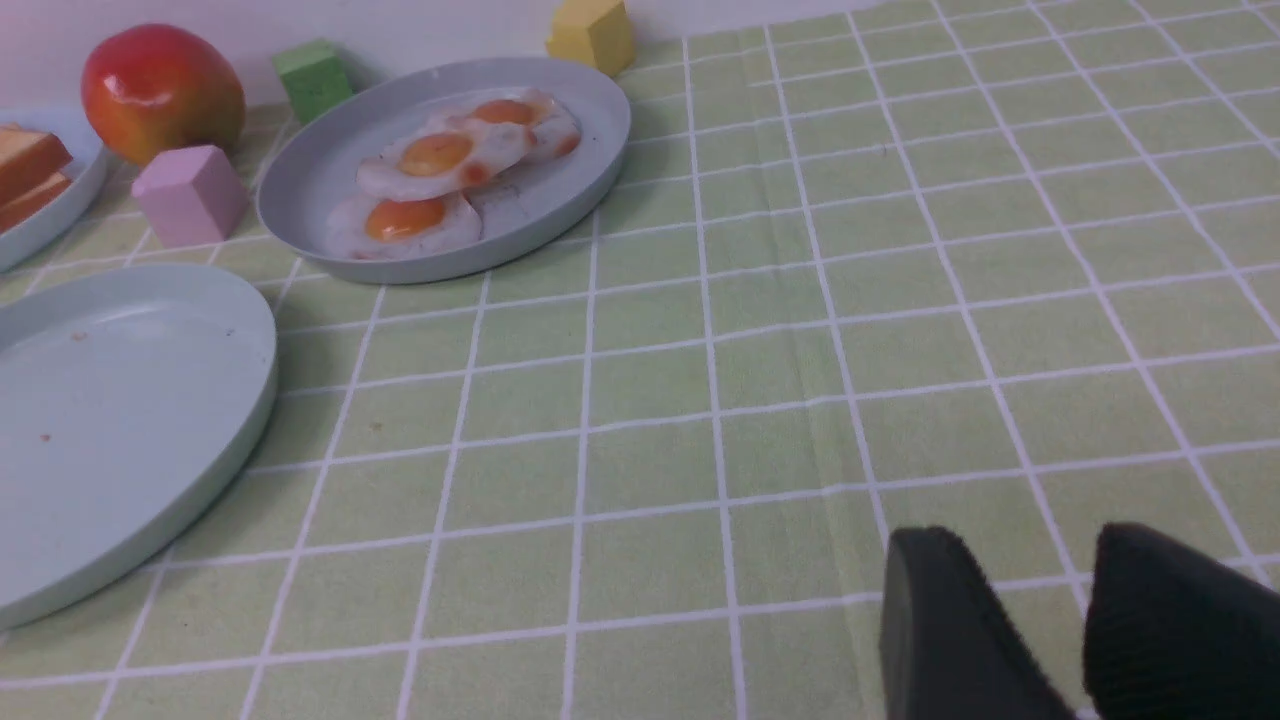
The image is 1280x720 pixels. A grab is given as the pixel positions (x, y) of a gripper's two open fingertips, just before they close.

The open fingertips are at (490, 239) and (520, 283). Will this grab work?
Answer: Yes

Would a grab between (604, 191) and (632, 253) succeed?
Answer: No

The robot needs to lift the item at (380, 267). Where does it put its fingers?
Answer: [[455, 239], [476, 306]]

